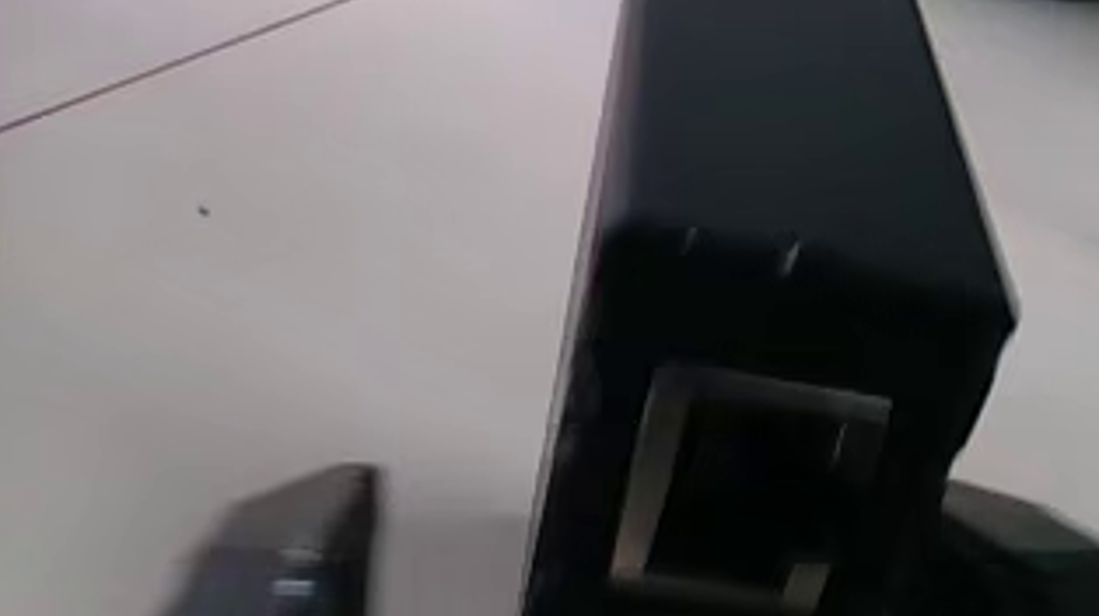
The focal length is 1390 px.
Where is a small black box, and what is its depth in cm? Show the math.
Position in the image: (789, 316)
Endpoints: (558, 418), (940, 486)
Size in pixels = √((940 − 558)² + (486 − 418)²) = 388 px
Actual size ≈ 2.1 cm
Depth = focal length × actual size ÷ size in pixels = 1390 × 2.1 ÷ 388 = 7.5 cm
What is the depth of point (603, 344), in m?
0.07
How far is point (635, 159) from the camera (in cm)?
7.8
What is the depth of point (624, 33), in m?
0.10
